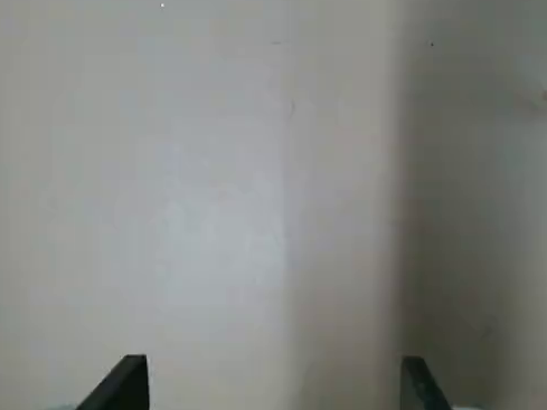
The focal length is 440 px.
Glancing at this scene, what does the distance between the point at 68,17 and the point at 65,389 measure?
54.6cm

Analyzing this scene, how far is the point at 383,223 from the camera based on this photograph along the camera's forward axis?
1.885 feet

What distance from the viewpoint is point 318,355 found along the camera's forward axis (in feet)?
2.057

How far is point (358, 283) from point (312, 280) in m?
0.064

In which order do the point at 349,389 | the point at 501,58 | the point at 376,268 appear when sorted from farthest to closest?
the point at 349,389 → the point at 376,268 → the point at 501,58

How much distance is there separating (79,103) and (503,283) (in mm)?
618

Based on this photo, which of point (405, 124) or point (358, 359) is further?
point (358, 359)

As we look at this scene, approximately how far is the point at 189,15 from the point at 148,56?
0.073 metres

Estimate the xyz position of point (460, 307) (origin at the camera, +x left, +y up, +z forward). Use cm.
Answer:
(-26.2, -14.5, 58.7)

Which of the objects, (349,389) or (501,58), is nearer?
(501,58)

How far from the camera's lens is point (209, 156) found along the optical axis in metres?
0.582

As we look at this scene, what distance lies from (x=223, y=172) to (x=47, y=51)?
0.269 meters

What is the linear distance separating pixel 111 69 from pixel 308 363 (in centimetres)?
48.6

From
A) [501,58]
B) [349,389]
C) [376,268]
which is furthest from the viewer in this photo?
[349,389]

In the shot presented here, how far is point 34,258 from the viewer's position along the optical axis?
2.114 ft

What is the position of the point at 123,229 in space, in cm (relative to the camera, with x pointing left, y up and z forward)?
(20.8, -3.5, 61.9)

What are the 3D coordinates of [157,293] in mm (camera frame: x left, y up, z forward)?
(167, -129, 634)

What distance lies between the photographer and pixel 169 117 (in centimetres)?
57.7

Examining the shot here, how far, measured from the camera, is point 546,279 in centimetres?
56.5

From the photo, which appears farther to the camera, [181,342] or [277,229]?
[181,342]

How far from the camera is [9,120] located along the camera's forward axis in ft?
1.976

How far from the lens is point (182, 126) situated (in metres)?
0.577

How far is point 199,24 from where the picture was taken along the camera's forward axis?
0.547 meters
